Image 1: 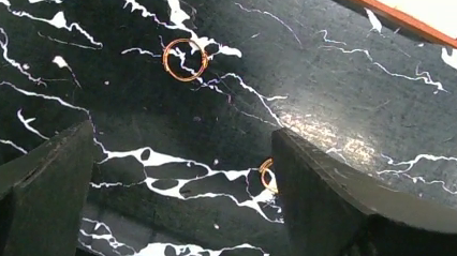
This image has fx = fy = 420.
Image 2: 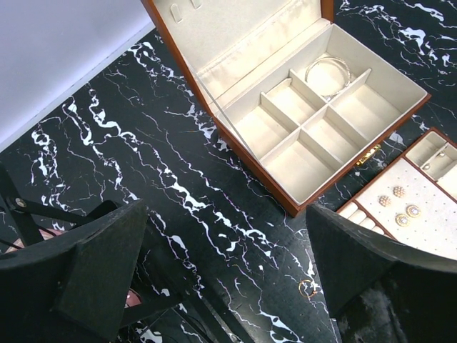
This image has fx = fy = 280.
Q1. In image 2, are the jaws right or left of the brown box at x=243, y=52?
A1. left

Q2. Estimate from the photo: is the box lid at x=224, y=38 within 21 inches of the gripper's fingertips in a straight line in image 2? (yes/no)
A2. yes

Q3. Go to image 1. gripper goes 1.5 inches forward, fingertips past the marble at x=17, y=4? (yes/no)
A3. no

